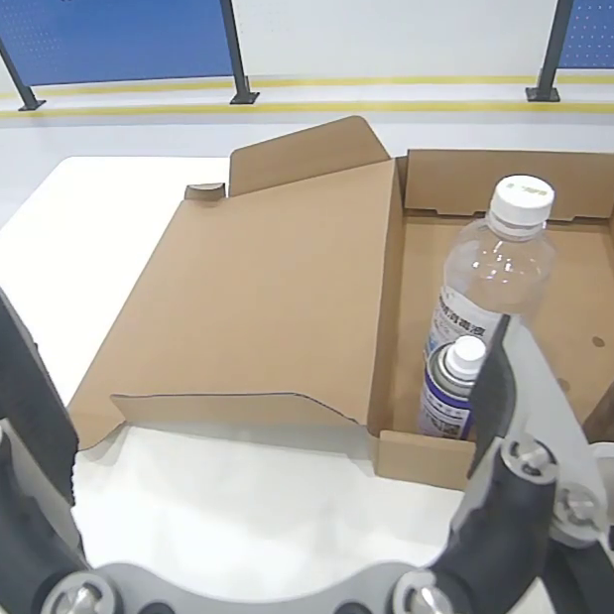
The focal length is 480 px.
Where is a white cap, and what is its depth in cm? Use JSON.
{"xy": [522, 202], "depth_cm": 24.9}
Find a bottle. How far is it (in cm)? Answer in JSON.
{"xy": [499, 260], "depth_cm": 27.2}
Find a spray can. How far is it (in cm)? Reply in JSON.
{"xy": [450, 373], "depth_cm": 27.9}
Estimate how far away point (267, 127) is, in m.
2.260
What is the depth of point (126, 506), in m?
0.361
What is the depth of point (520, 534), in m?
0.072
